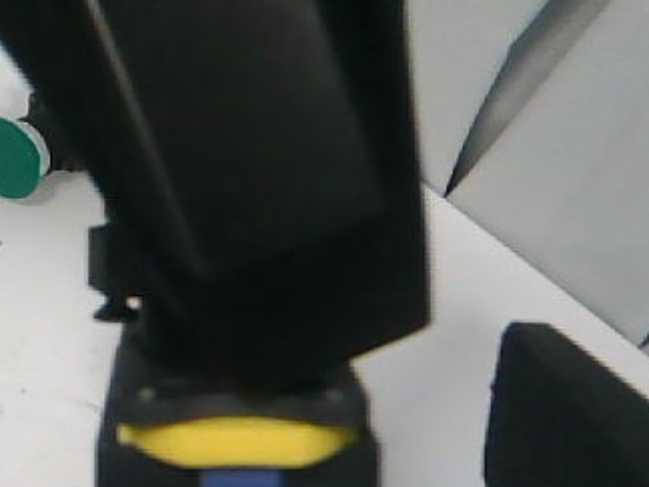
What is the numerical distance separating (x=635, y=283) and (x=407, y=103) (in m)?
0.457

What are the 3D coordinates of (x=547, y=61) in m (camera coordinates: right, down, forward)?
(0.109, -0.090, 0.494)

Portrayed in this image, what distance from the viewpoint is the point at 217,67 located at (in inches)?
3.79

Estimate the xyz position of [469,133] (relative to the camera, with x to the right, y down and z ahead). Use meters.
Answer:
(0.079, -0.061, 0.549)

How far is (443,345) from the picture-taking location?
506 mm

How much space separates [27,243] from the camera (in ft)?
1.433

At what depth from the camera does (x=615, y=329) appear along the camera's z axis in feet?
1.845

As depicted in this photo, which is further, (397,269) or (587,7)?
(587,7)

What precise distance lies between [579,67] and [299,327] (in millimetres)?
394

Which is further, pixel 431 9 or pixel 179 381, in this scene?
pixel 431 9

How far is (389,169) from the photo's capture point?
10.5cm

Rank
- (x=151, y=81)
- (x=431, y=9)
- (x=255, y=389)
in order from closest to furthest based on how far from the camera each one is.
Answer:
(x=151, y=81) → (x=255, y=389) → (x=431, y=9)

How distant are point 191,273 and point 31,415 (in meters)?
0.305

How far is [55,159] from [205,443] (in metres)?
0.345

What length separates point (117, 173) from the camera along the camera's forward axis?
0.332 ft

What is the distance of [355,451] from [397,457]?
1.079 feet

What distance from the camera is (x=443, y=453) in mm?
464

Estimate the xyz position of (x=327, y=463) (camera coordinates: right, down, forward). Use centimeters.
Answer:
(0.0, 2.8, 13.0)

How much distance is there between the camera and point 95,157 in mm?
102

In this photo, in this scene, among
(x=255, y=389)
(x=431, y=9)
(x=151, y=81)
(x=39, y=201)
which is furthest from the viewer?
(x=431, y=9)

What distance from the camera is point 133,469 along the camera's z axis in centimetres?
13.0

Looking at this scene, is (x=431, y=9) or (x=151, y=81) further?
(x=431, y=9)

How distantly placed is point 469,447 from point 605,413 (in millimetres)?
387
